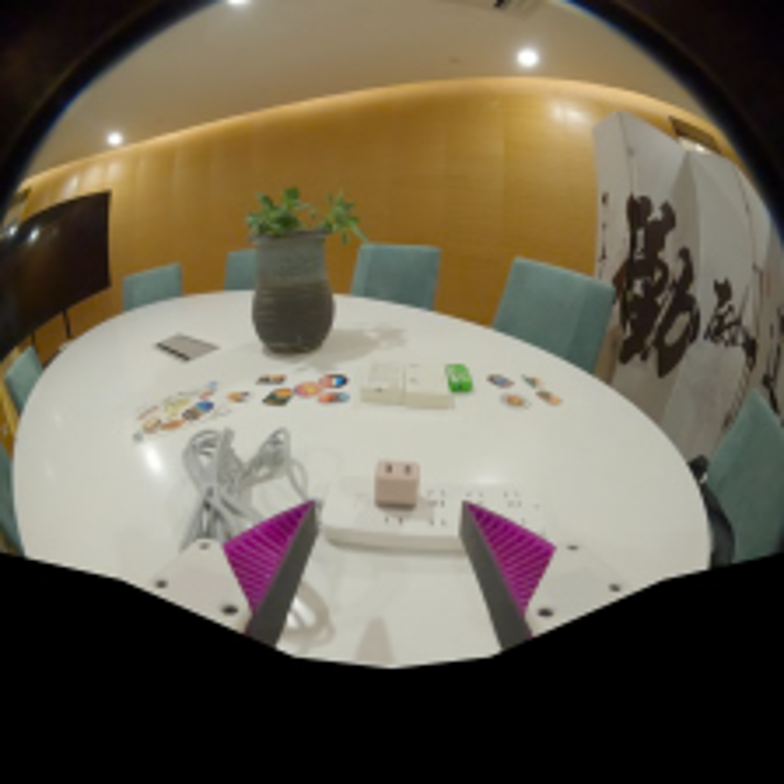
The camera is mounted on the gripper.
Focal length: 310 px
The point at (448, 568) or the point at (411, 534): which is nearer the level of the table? The point at (448, 568)
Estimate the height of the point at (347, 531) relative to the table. 2.5 cm
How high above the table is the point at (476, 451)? 0.0 cm
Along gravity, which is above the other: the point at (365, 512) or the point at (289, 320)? The point at (289, 320)
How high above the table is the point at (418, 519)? 2.9 cm
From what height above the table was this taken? 27.1 cm
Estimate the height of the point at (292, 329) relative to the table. 7.1 cm
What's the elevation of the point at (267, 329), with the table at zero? 7.4 cm
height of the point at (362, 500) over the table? 3.0 cm
